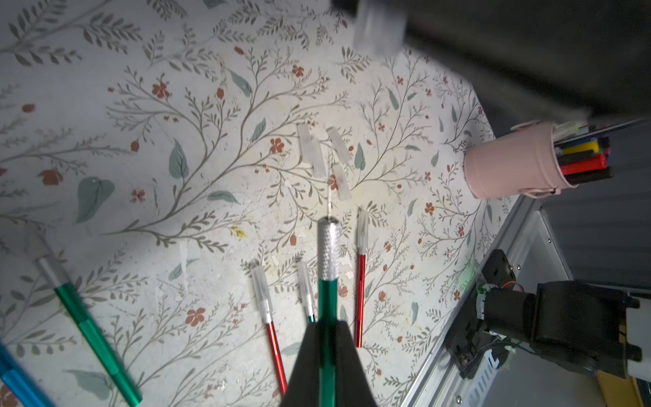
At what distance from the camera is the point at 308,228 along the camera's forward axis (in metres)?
0.244

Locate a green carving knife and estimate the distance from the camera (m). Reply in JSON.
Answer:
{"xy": [328, 253], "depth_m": 0.078}

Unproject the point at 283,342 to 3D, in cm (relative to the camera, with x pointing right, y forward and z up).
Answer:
(-4.0, 21.9, -12.5)

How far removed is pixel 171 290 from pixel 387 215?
0.790 ft

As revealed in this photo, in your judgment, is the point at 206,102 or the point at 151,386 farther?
the point at 206,102

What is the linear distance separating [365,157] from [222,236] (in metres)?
0.187

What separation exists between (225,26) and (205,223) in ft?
0.604

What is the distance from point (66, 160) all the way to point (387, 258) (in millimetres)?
309

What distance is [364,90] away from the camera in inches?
12.05

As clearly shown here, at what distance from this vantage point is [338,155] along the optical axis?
27.3 cm

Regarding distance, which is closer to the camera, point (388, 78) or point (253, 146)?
point (253, 146)

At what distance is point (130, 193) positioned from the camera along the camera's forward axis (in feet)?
0.582

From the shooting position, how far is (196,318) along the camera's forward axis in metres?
0.188

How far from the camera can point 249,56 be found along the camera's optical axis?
9.28 inches

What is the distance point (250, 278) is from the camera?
0.212 metres

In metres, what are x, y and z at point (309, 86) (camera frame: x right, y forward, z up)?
(-0.018, 0.265, 0.127)

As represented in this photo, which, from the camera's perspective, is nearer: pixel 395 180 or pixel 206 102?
pixel 206 102

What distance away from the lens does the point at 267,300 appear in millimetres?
208
